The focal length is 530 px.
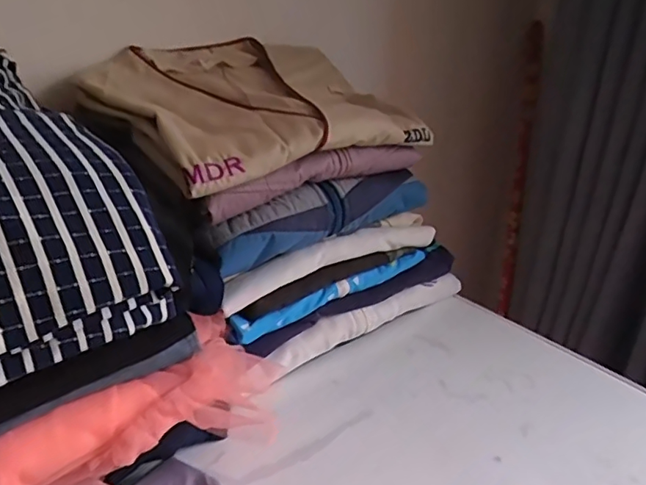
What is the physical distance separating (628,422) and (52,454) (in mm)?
469

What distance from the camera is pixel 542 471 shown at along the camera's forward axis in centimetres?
42.2

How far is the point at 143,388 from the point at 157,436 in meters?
0.03

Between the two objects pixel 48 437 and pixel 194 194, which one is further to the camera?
pixel 194 194

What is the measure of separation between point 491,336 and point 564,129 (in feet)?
1.57

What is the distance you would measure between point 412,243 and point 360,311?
111 millimetres

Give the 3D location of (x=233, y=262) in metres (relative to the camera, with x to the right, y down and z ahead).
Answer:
(-0.074, 0.017, 0.441)

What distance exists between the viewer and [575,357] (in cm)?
54.9

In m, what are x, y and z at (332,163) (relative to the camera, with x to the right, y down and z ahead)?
(0.009, -0.073, 0.489)

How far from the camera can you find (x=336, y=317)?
544mm

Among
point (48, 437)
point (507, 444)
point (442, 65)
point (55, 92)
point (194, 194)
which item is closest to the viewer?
point (48, 437)

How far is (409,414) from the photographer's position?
0.48m

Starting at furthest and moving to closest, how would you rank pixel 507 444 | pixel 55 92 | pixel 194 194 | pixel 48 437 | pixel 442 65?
1. pixel 442 65
2. pixel 55 92
3. pixel 507 444
4. pixel 194 194
5. pixel 48 437

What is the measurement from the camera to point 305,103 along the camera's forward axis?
1.657ft

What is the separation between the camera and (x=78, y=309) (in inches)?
10.47

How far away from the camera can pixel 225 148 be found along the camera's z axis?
16.89 inches

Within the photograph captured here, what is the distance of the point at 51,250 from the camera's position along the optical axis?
10.66 inches

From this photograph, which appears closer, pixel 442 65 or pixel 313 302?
pixel 313 302

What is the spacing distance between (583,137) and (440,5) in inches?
15.63

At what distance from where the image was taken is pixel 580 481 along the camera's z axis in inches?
16.25

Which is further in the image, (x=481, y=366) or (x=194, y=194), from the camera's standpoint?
(x=481, y=366)

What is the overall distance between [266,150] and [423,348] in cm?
27.8

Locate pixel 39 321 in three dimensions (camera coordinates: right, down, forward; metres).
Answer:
(-0.136, 0.038, 0.260)
